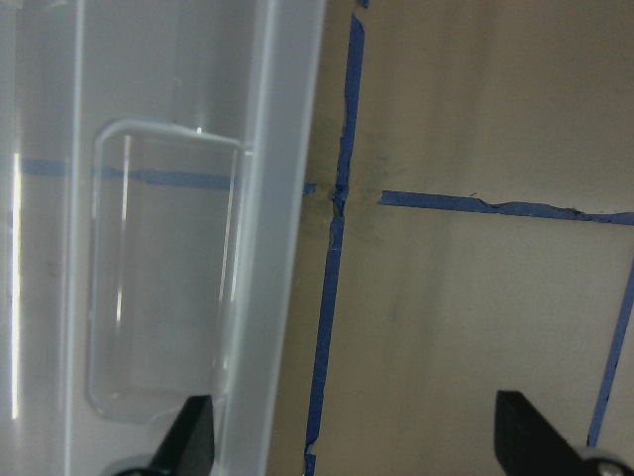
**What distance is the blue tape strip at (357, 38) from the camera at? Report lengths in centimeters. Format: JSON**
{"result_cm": 29.6}

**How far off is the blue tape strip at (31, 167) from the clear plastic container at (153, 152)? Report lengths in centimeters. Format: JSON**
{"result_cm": 7.5}

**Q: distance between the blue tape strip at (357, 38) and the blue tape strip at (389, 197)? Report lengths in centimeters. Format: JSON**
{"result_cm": 10.7}

